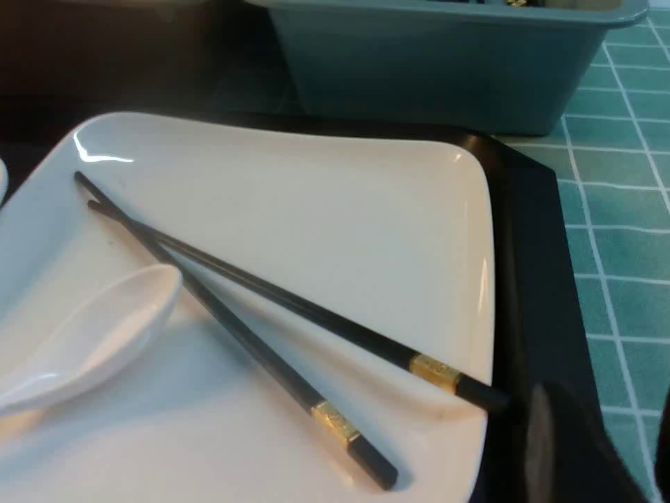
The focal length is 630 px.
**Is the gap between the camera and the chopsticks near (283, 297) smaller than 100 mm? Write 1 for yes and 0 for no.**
0

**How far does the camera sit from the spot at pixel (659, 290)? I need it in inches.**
11.6 in

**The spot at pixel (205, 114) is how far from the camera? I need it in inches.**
16.0 in

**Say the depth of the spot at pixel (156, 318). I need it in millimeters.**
256 mm

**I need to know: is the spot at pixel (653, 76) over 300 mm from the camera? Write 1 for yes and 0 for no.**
1

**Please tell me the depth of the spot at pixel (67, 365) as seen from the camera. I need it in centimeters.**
25.5 cm

